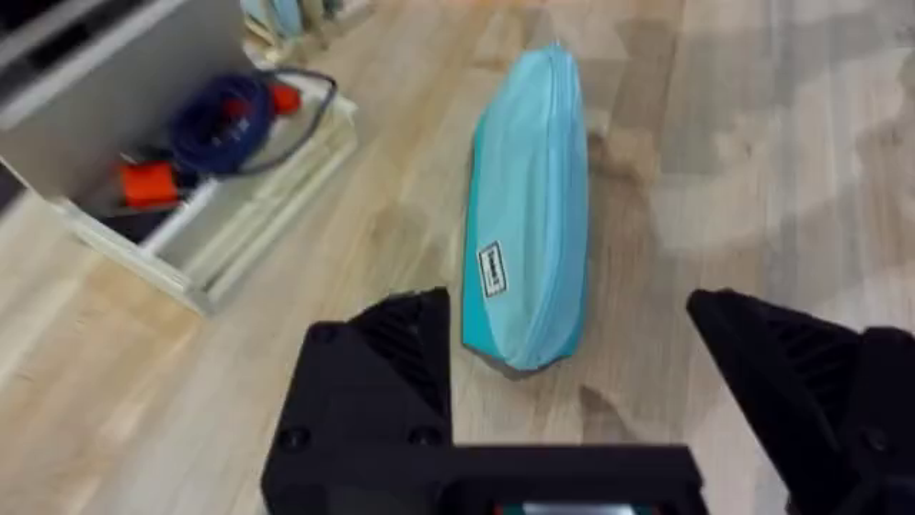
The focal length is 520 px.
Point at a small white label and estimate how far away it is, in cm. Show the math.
Position in the image: (493, 278)
Opposite edges: (487, 246), (497, 294)
Apparent span = sqrt((497 - 487)**2 + (294 - 246)**2) = 49 px
Physical span ~ 3.1 cm
Distance from the camera = focal length * physical span / apparent span = 520 * 3.1 / 49 = 32.9 cm
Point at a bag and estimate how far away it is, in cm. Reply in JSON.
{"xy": [525, 245], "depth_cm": 30.3}
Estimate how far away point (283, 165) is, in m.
0.384
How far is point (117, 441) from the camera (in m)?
0.311
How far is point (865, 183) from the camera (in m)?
0.432
